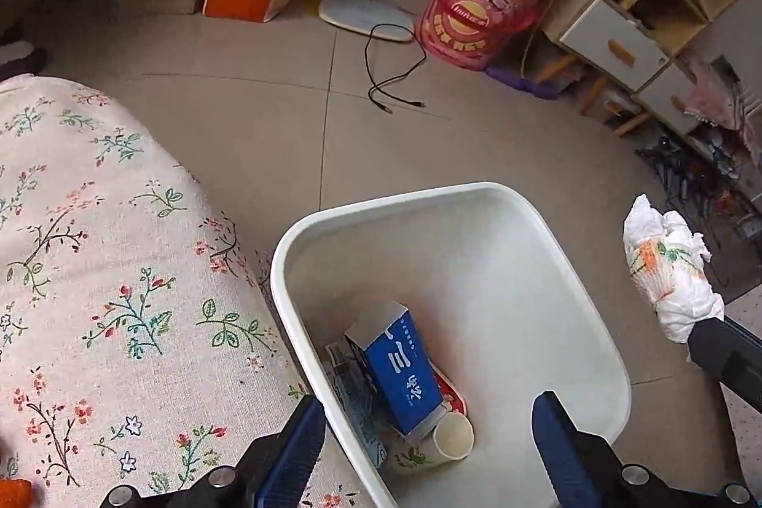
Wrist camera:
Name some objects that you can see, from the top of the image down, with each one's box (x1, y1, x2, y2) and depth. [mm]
- white wooden cabinet: [636, 63, 700, 135], 972 mm
- paper cup: [629, 240, 675, 307], 121 mm
- blue box: [345, 301, 447, 440], 305 mm
- paper cup: [384, 412, 474, 474], 371 mm

